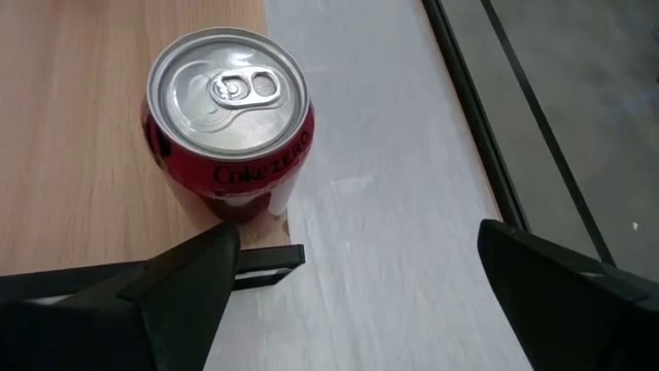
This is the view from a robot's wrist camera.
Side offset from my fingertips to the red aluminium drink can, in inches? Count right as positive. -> -1.8
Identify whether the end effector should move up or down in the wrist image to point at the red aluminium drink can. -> up
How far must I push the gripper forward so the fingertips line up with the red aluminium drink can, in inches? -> 0.7
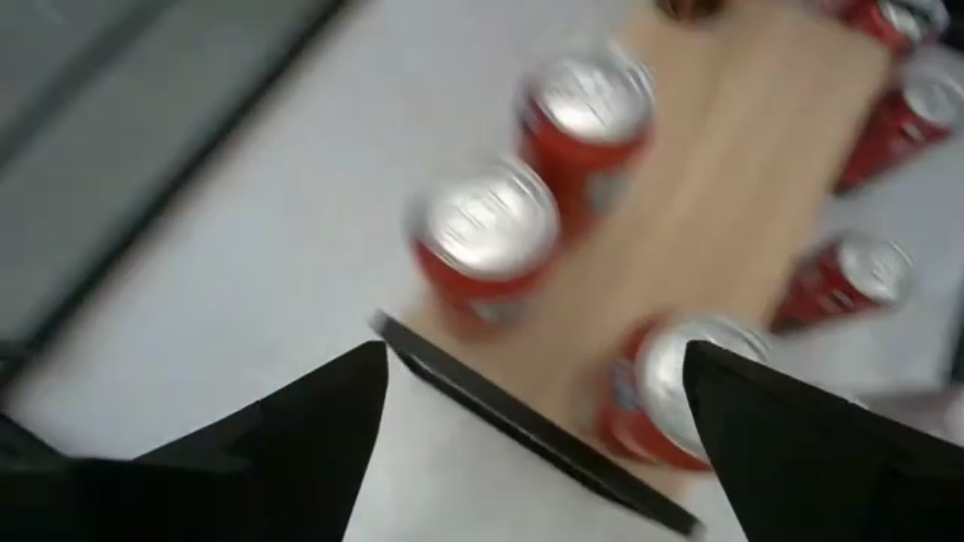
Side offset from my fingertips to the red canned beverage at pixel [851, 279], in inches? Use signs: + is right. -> +9.9
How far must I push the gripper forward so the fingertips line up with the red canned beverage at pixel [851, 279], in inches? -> 9.1
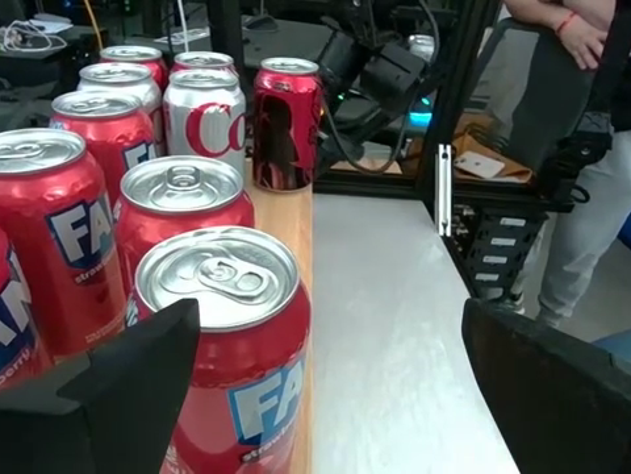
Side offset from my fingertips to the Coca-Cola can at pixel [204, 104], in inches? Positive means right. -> -3.0
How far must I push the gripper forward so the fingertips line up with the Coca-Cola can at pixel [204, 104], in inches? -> 9.4
